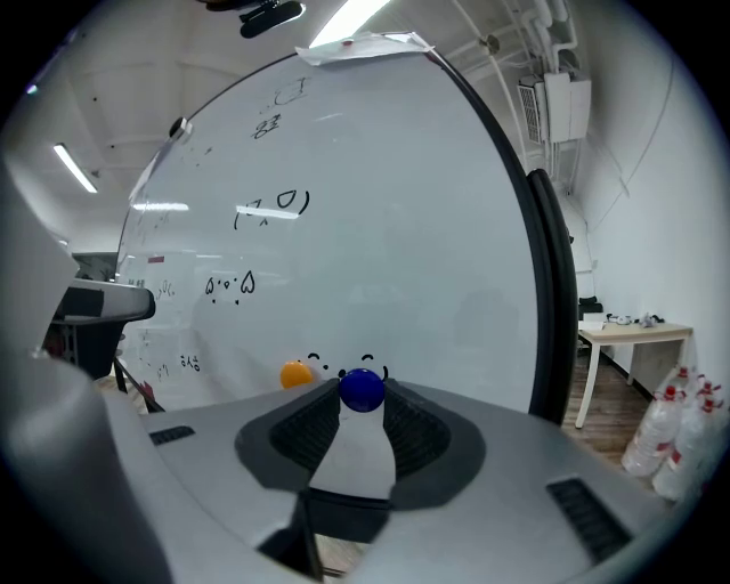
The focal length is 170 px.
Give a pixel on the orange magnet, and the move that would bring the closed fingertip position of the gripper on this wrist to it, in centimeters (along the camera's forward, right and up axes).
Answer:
[294,372], offset (1.5, -4.7, -0.8)

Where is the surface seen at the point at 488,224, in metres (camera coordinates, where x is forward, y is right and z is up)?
(0.111, 0.097, 0.055)

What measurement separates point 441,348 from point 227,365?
0.662 feet

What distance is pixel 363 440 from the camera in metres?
0.115

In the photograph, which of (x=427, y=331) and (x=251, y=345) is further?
(x=251, y=345)

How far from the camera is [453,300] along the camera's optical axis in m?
0.113

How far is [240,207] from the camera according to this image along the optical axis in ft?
0.508

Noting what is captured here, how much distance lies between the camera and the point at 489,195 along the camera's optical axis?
11.2 cm

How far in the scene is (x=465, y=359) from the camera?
0.108 meters

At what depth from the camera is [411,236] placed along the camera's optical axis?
121mm

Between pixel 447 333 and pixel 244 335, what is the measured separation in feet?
0.569

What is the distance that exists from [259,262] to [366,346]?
0.396 feet

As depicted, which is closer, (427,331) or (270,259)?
(427,331)

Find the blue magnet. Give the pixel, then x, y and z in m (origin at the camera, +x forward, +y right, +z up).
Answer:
(362, 389), at (0.103, -0.001, -0.062)

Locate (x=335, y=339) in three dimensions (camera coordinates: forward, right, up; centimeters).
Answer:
(12.5, -2.1, -3.4)

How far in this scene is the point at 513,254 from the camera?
0.349 ft

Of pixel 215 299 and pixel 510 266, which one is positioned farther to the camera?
pixel 215 299

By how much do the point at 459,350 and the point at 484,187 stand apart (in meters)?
0.134

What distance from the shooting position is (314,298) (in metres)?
0.131
